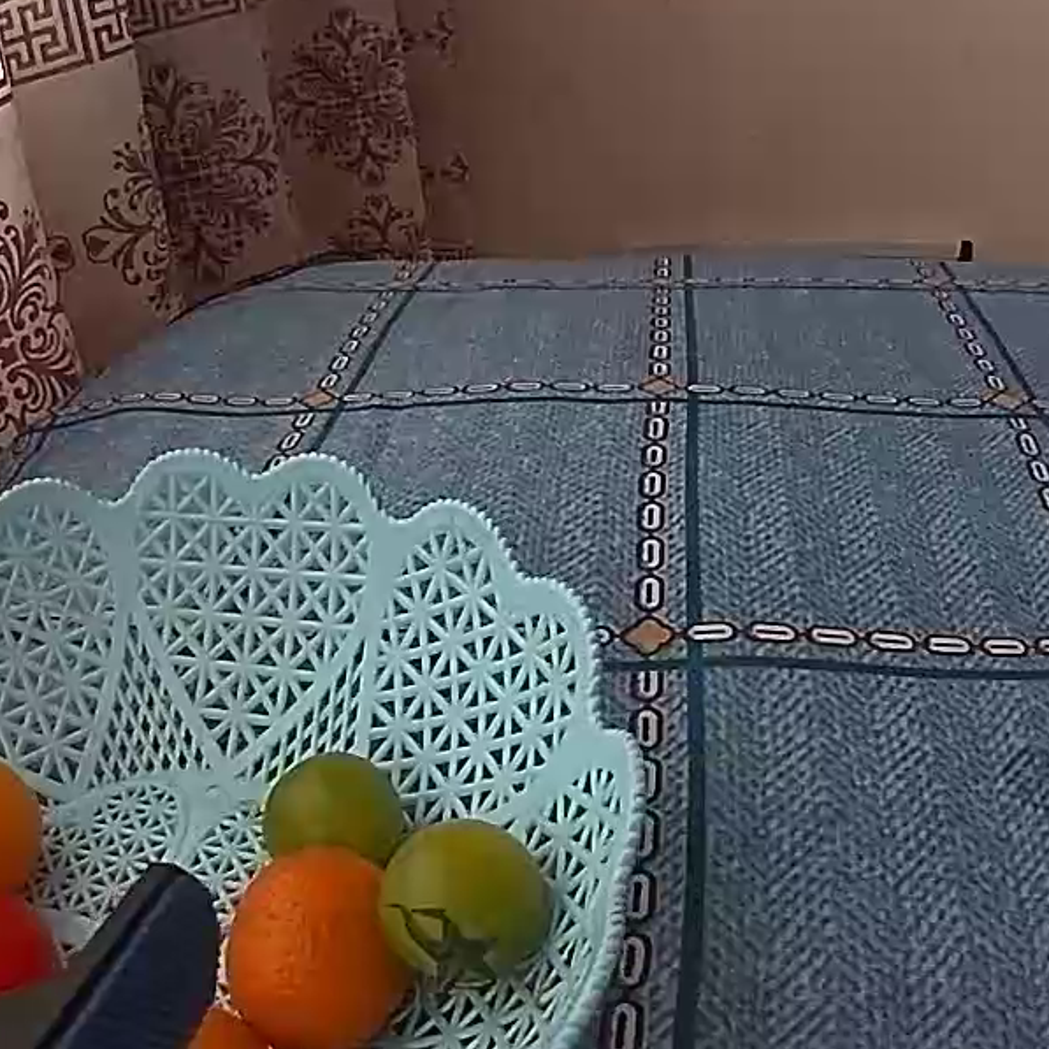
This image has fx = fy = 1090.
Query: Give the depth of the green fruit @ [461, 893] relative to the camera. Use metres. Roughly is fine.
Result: 0.17 m
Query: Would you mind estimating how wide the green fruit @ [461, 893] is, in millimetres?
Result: 28 mm
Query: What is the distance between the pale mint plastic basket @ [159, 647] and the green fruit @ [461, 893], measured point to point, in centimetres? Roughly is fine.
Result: 13 cm
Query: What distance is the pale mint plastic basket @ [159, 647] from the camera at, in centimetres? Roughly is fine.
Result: 26 cm
